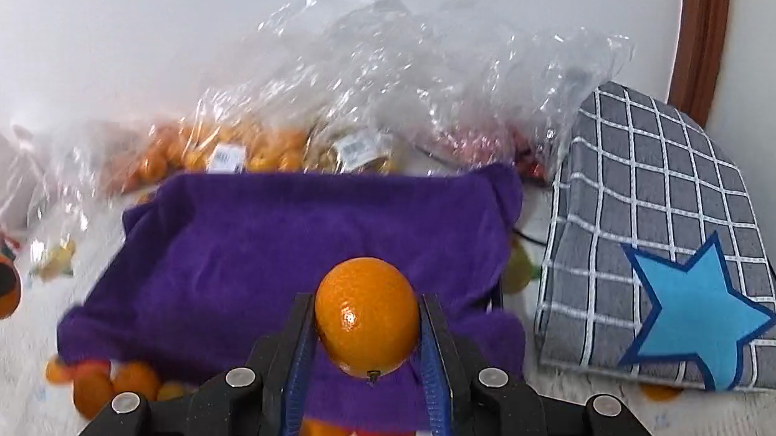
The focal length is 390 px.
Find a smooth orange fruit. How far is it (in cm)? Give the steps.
Position in the image: (364, 301)
Edge pixels: (320, 337), (415, 296)
Size in pixels = √((415 − 320)² + (337 − 296)²) = 103 px
Actual size ≈ 3.0 cm
Depth = focal length × actual size / size in pixels = 390 × 3.0 / 103 = 11.4 cm
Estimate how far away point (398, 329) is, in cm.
10.2
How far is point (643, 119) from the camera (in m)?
0.325
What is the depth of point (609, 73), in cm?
32.4
